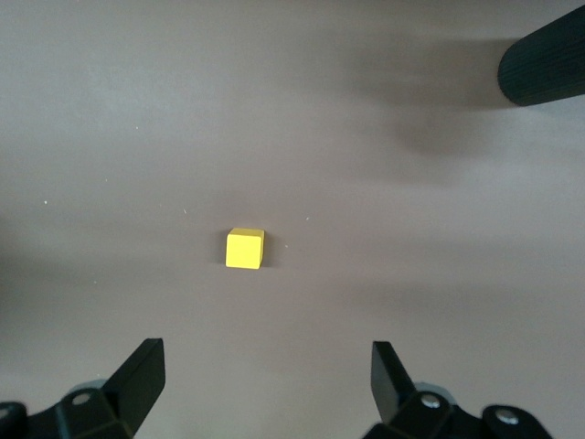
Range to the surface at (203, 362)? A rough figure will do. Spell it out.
Twenty-four inches
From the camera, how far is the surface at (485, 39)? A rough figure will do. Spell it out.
Twenty inches
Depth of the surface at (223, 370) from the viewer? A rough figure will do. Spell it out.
Twenty-four inches
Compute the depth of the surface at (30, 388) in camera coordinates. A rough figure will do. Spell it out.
Twenty-four inches
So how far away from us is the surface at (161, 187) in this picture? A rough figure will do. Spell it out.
Twenty-two inches
